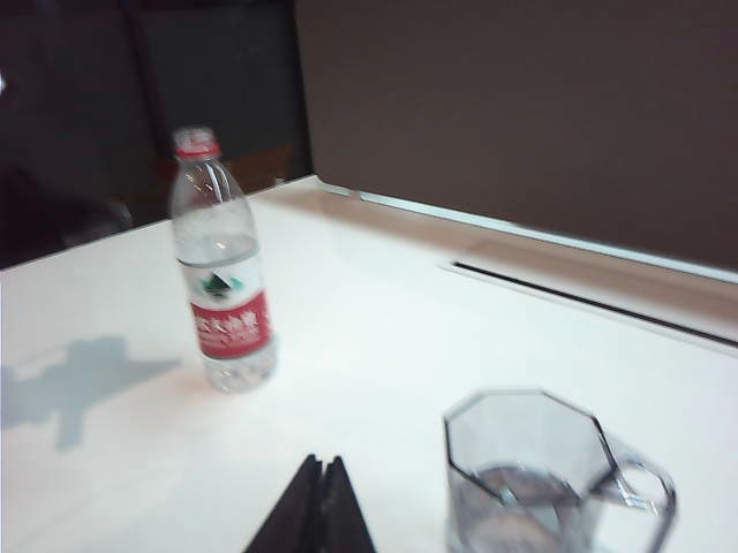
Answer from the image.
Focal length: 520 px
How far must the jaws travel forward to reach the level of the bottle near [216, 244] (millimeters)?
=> around 299 mm
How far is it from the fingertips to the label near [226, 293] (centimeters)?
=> around 35.1 cm
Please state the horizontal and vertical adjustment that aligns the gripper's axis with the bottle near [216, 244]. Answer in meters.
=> left 0.123 m, down 0.114 m
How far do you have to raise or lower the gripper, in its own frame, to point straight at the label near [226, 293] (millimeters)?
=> down 154 mm
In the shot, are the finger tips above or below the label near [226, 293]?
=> below
